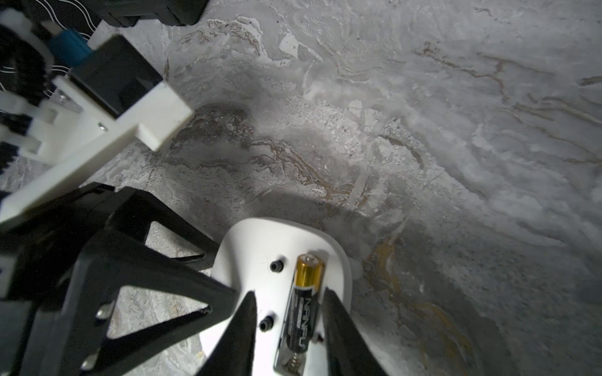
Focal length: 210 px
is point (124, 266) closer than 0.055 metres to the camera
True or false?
False.
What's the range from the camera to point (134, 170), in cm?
About 25.8 centimetres.
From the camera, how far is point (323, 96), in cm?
Depth: 19.9 centimetres.
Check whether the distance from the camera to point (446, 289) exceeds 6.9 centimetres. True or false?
True.
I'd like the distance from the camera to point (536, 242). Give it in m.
0.123 metres, roughly.
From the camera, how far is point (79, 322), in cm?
Roughly 7.8 centimetres.
